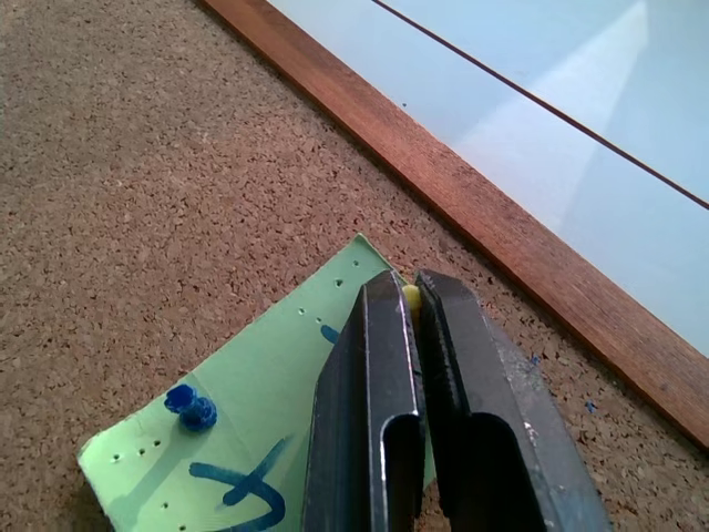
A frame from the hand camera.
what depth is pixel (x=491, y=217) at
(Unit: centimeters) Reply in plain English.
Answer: Somewhere near 11.6 centimetres.
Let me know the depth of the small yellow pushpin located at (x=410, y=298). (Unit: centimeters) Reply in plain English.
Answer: Around 9.0 centimetres.
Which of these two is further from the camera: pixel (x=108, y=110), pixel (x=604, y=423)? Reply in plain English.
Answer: Pixel (x=108, y=110) lies farther out.
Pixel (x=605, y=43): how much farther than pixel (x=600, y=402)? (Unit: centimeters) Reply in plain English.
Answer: About 8.1 centimetres further away.
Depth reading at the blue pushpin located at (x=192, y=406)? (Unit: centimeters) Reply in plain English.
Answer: The blue pushpin located at (x=192, y=406) sits about 8.2 centimetres away.
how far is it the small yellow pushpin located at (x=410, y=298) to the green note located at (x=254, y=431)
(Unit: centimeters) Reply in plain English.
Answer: I get 4.3 centimetres.
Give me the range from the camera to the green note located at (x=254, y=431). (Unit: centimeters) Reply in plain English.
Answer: Estimated at 9.1 centimetres.
